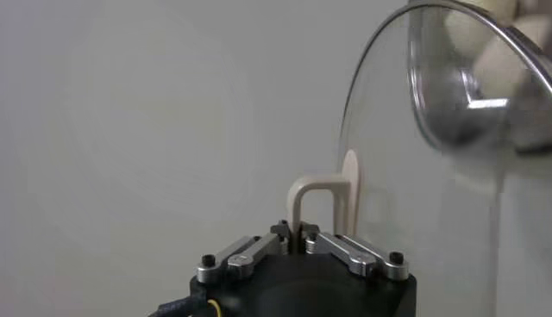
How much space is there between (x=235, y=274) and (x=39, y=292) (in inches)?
33.37

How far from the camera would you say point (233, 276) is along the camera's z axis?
0.157 meters

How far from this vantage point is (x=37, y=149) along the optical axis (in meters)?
0.671

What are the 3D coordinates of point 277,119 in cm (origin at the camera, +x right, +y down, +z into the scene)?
(-0.3, -8.9, 60.6)

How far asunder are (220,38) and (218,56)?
0.038 m

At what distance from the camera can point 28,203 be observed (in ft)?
2.272

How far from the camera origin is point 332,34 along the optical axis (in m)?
0.580

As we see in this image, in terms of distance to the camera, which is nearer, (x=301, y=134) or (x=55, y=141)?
(x=301, y=134)

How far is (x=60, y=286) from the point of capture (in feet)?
2.293

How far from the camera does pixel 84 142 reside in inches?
25.87

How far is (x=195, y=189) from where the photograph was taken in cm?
64.2

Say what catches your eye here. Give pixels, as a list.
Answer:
- glass [449, 182]
- cream handle [326, 182]

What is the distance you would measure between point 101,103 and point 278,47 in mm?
422

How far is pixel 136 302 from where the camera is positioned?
2.249 feet

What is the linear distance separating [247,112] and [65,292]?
641 mm

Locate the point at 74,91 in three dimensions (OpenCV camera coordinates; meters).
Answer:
(-0.470, -0.160, 0.646)
